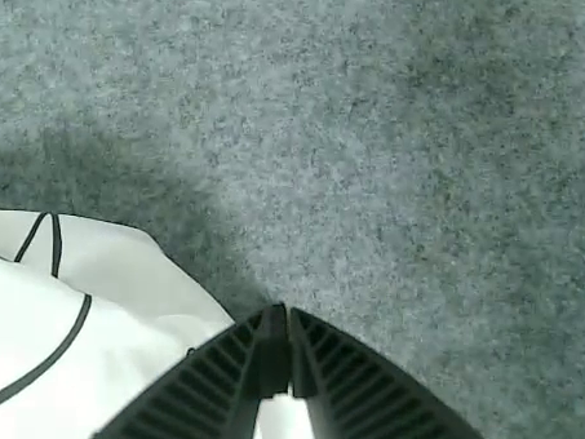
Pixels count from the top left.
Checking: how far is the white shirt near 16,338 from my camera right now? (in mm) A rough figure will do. 192 mm
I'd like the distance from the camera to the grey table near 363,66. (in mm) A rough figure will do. 268 mm
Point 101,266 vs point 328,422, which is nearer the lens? Point 328,422
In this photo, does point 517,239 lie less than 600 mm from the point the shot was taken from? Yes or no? Yes
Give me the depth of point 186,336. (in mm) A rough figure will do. 226 mm
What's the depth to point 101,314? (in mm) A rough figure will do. 201 mm
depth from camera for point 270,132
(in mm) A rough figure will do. 274 mm
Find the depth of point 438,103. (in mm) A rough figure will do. 264 mm
